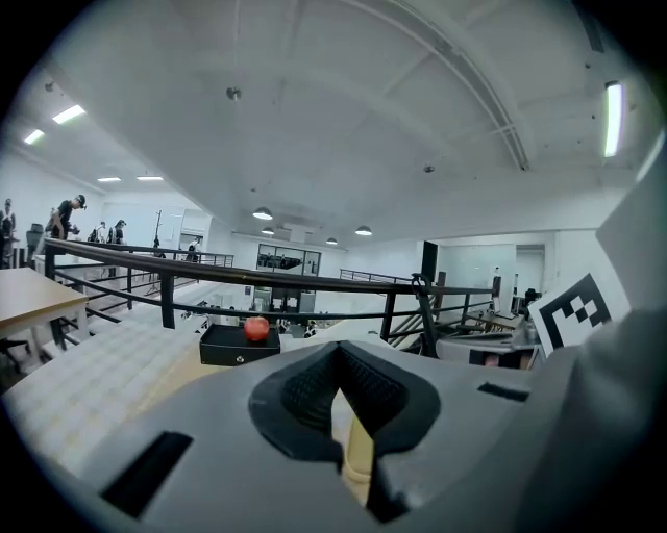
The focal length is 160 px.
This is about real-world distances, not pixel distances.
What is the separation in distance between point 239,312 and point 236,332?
33.9cm

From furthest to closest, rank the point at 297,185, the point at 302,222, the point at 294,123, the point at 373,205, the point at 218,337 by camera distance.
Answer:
the point at 302,222
the point at 373,205
the point at 297,185
the point at 294,123
the point at 218,337

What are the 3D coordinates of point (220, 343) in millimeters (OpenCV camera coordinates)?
(-348, 234, 381)

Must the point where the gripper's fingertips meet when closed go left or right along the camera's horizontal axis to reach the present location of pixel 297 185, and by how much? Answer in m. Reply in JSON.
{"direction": "left", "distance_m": 1.277}

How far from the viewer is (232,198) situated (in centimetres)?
464.6

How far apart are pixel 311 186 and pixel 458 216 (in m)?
4.377

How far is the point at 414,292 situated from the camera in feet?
3.676

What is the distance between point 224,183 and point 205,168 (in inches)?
44.97

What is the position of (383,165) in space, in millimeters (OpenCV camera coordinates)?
(1193, -2600, 3598)

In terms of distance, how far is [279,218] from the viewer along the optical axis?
6785 millimetres

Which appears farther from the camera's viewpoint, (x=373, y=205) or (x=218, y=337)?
(x=373, y=205)

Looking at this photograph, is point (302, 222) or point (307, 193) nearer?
point (307, 193)

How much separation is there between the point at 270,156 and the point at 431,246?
5.938 metres

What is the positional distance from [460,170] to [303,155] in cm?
396.5

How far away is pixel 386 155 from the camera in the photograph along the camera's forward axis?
325.5cm

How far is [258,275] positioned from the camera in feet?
2.513

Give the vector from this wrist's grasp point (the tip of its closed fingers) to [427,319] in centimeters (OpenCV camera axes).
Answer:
(56.7, 28.9, 78.0)

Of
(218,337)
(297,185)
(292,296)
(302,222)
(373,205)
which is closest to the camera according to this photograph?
(218,337)

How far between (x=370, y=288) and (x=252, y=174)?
490.7 centimetres

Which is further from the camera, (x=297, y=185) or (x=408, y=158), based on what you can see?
(x=297, y=185)

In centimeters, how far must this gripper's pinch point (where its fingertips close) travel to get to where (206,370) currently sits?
49.7

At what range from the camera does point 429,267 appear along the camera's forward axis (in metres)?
5.221

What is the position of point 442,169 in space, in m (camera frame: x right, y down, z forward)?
(2.660, -2.429, 3.178)

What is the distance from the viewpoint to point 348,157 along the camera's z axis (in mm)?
3479

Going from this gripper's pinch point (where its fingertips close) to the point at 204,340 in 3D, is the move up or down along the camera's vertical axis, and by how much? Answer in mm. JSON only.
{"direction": "down", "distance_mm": 173}

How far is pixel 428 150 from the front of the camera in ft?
9.044

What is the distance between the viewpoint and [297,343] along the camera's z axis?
2.029ft
